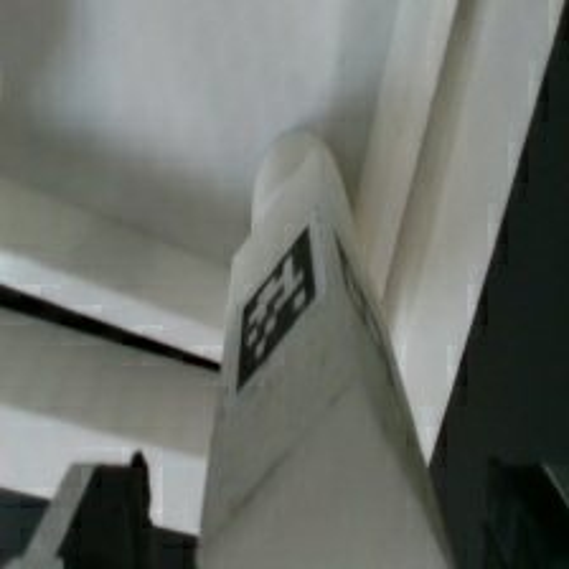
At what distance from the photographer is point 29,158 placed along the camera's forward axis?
5.22 inches

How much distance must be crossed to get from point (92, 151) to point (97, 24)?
23 mm

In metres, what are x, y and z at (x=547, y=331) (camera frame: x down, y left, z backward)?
(0.012, -0.108, -0.168)

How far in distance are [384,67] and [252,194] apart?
0.051 metres

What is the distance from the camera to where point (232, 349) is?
0.298ft

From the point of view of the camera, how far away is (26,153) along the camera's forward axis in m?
0.132

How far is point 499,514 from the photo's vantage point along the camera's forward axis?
0.079 meters

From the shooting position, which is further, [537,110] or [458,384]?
[458,384]

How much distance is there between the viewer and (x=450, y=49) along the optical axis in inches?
4.51

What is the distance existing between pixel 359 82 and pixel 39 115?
104 millimetres

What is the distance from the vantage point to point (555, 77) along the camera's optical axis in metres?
0.141

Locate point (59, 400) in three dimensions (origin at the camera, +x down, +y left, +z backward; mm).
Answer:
(23, 77, -135)

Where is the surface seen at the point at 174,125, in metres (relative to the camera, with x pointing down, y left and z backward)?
(-0.029, 0.038, -0.133)

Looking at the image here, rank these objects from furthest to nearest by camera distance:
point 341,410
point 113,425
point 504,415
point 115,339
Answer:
point 504,415 → point 115,339 → point 113,425 → point 341,410

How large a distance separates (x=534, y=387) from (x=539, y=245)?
39mm

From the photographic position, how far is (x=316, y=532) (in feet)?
0.200

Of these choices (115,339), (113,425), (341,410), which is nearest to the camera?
(341,410)

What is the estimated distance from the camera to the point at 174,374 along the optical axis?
6.13 inches

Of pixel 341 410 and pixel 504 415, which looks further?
pixel 504 415

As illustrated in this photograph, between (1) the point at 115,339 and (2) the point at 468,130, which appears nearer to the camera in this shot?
(2) the point at 468,130

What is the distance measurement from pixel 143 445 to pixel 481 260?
11.4 centimetres

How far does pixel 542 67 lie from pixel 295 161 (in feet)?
0.229

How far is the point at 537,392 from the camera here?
0.176 metres
